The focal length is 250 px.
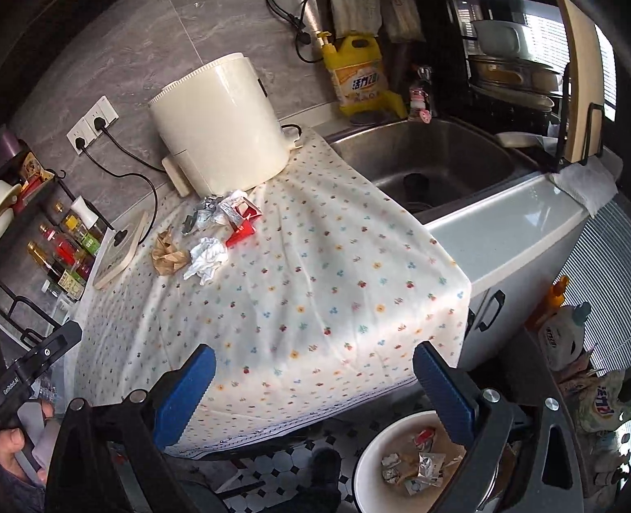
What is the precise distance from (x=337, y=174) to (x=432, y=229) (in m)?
0.189

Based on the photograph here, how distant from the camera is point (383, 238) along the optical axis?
0.268 meters

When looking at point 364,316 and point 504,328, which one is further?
point 504,328

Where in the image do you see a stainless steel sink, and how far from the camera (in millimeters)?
[428,164], 544 millimeters

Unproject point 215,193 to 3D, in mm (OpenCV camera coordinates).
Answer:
(-189, -123, 443)

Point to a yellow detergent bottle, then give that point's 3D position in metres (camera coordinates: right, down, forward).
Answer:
(360, 74), at (0.110, -0.444, 0.486)

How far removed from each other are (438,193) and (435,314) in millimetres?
400

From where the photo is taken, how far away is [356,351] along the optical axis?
216 mm

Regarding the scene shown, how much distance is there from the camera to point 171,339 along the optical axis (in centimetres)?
27.9

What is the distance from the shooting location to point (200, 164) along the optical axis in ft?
1.302

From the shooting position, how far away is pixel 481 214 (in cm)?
26.0

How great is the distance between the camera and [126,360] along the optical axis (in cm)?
27.8

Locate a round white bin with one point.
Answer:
[370, 486]

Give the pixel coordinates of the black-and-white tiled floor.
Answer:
[272, 474]

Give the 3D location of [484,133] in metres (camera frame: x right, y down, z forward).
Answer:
(0.341, -0.255, 0.378)

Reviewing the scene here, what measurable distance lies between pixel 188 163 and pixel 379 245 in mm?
364

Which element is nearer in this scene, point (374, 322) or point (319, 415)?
point (374, 322)

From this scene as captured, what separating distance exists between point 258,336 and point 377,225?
180mm

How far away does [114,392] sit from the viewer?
241 mm

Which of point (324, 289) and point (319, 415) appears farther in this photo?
point (319, 415)

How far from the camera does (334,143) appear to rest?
0.516m
